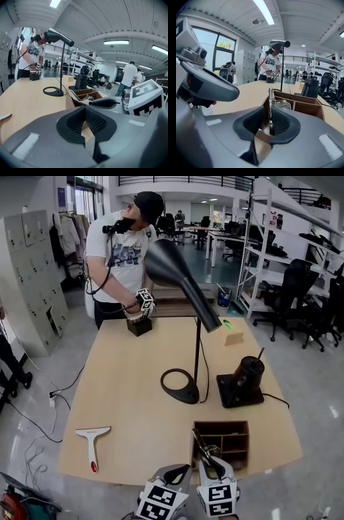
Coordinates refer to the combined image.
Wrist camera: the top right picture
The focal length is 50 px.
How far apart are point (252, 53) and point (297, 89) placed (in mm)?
5928

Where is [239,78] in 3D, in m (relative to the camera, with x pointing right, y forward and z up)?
(-1.679, 3.984, 0.460)

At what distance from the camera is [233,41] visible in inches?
140.76

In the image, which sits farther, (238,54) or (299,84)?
(238,54)

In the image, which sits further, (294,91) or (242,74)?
(242,74)

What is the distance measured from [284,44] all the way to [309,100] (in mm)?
602

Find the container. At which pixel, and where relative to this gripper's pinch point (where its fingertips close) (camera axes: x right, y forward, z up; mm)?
(307, 106), offset (259, 86, -82)

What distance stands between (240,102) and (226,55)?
473.7 cm

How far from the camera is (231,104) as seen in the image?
21.76 inches

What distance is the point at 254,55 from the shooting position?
4.39 metres

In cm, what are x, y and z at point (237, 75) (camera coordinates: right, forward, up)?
(-189.0, 404.3, 71.4)

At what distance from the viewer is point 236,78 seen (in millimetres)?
4162

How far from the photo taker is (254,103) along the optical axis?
1.940 feet

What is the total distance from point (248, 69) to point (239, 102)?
3.90 meters

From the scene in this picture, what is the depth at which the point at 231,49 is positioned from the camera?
3.67 m

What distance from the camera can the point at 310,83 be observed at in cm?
38.9

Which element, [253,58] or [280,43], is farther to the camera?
[253,58]

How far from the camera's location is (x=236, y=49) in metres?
3.64
